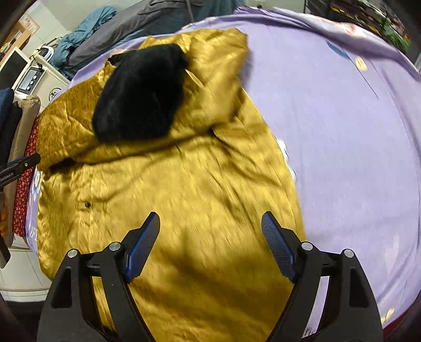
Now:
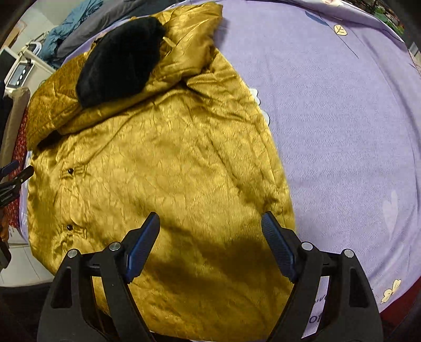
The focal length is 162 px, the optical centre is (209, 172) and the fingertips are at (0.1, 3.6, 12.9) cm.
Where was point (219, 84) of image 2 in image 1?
[249, 137]
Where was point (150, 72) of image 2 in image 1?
[175, 115]
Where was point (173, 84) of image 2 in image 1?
[201, 132]
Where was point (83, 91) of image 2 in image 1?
[100, 128]
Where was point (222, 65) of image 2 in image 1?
[251, 114]
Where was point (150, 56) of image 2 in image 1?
[175, 96]
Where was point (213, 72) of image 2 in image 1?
[242, 121]
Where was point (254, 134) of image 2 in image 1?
[283, 196]
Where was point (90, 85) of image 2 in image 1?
[108, 122]
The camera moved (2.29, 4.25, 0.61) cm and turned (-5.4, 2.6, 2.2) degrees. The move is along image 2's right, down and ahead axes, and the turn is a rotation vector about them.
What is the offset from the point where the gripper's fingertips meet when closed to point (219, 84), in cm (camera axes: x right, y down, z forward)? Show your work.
In image 1: (249, 137)
Lens distortion: too large to triangulate
Depth: about 16.2 cm
Right of the camera: about 1.1 cm
Down from the camera: about -9.7 cm
From the fingertips = (right, down, depth) - fingertips = (1.1, -9.7, 16.2) - (0.1, 3.6, 12.9) = (1.0, -13.3, 3.3) cm
Between the fingers? no
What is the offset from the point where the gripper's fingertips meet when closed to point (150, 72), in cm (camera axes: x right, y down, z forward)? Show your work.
In image 1: (175, 115)
Lens distortion: too large to triangulate
Depth: about 16.5 cm
Right of the camera: about -7.4 cm
Down from the camera: about -12.4 cm
From the fingertips = (right, down, depth) - fingertips = (-7.4, -12.4, 16.5) - (0.1, 3.6, 12.9) = (-7.5, -16.0, 3.6) cm
Between the fingers? no
